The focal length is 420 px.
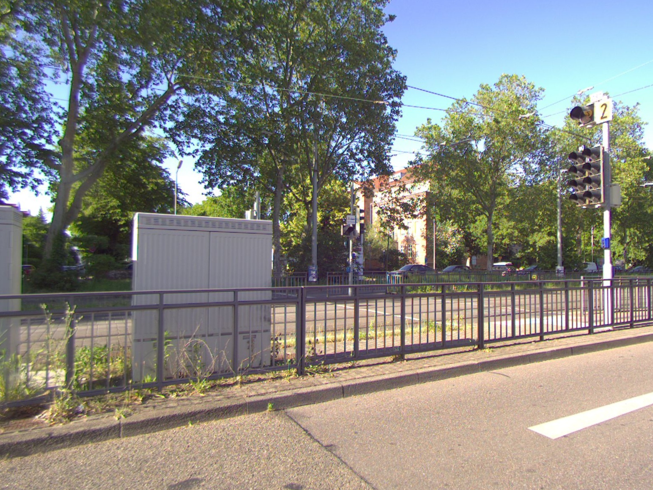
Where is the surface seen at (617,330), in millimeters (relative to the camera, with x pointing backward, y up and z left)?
(-7116, -1478, -5218)

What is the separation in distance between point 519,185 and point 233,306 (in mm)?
44324

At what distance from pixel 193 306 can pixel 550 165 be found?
47327mm

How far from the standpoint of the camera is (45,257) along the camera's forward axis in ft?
59.1

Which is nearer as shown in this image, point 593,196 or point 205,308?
point 205,308

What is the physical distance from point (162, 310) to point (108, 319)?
6088 millimetres

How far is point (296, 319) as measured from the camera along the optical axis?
9.16 m

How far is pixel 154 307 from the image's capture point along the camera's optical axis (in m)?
3.93

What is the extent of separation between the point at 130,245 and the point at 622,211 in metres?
53.0

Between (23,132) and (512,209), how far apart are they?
133 feet

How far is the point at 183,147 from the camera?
2127 cm

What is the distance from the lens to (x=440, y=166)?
3235cm

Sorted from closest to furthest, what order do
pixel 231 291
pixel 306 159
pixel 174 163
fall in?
pixel 231 291, pixel 306 159, pixel 174 163

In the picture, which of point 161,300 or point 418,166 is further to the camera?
point 418,166

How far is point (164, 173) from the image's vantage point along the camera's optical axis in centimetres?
4255

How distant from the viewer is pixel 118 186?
124ft

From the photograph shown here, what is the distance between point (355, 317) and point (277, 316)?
1.80 m

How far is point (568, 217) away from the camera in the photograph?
3998 centimetres

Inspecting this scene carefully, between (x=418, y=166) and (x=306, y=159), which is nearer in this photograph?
(x=306, y=159)

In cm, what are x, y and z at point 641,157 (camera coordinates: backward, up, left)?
(-4067, 863, -3229)

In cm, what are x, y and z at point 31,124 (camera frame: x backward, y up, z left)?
(-2150, 564, 1438)

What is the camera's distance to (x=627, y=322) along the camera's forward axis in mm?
7853

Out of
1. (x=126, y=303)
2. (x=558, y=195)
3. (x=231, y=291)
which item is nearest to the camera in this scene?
(x=126, y=303)
